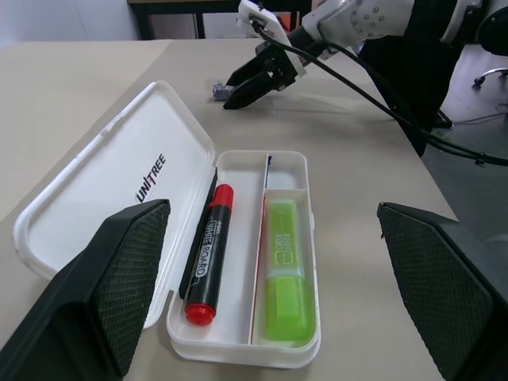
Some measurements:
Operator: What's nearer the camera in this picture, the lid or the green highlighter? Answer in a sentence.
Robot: The green highlighter is the nearer one.
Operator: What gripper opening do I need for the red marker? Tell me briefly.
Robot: Around 16 mm across.
